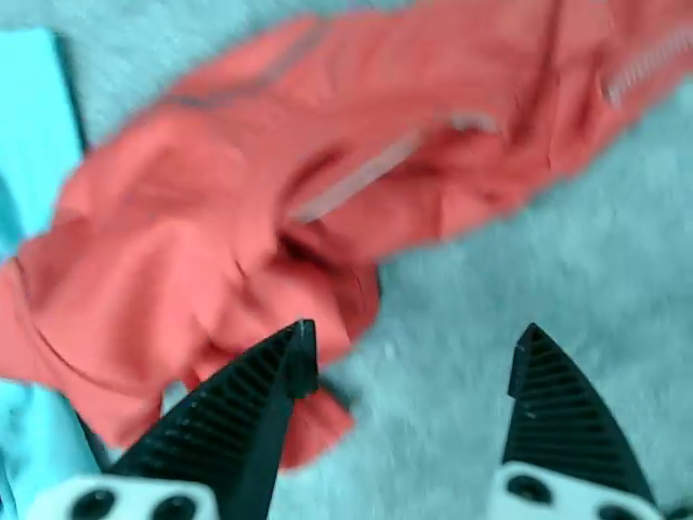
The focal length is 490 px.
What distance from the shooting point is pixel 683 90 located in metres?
0.200

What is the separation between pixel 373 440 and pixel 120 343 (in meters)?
0.126

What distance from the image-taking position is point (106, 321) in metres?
0.216

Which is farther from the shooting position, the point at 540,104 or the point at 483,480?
the point at 483,480

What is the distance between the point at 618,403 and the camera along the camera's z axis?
233 mm

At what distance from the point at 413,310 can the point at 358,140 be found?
80 millimetres

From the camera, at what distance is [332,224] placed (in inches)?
8.34

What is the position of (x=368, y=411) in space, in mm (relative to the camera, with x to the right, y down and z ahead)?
(17, 75, 236)

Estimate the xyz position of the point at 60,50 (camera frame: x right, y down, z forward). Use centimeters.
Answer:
(-11.7, -8.7, 21.1)

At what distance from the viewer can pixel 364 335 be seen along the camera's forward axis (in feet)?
0.748

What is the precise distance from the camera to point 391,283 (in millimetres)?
222

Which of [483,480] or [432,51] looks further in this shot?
[483,480]

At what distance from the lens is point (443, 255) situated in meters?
0.218

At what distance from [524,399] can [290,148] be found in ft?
0.469

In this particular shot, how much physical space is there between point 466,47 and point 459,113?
0.026 m

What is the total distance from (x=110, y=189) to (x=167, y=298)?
0.177 ft

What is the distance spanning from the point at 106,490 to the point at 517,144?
0.618 feet

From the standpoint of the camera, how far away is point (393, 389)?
23.3 cm

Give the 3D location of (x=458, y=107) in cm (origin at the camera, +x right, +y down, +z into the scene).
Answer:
(5.0, -5.9, 20.0)

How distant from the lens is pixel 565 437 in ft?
0.285
